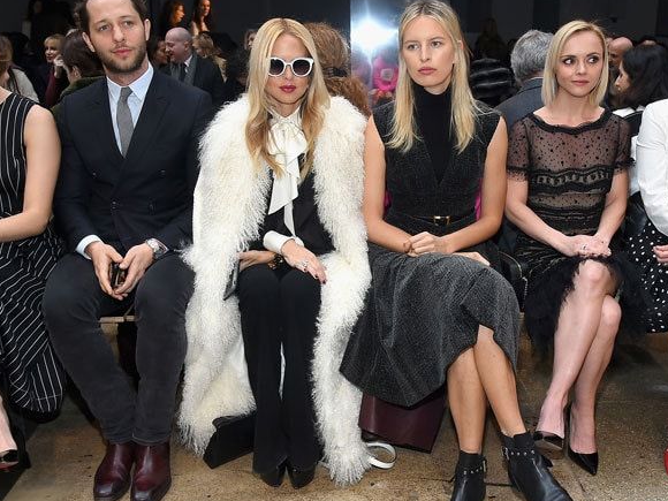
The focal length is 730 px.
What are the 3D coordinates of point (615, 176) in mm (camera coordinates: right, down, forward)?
(1120, -293, 2894)

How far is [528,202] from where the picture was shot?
2.96 meters

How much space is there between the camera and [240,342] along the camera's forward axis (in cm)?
280

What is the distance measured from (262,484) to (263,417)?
0.93 feet

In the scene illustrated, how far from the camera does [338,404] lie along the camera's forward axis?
2.59 metres

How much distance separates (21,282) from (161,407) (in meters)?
0.72

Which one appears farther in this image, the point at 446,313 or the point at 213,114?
the point at 213,114

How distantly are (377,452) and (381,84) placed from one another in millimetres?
4911

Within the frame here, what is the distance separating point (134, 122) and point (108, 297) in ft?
2.36

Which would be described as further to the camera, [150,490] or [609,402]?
[609,402]

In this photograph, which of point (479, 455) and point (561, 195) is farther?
point (561, 195)

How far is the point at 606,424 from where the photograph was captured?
3.03 meters

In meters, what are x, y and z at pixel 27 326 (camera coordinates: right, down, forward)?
(-1.12, 0.28, 2.72)

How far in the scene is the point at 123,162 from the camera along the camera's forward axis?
2867mm

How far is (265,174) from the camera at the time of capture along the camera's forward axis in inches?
108

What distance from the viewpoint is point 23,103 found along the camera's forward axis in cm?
288

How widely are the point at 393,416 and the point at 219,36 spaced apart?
21.4 feet

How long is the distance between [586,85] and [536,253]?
678mm

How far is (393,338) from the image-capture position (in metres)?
2.53

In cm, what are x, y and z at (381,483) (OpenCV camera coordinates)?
(17, 85, 267)

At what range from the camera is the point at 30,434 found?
3138 mm
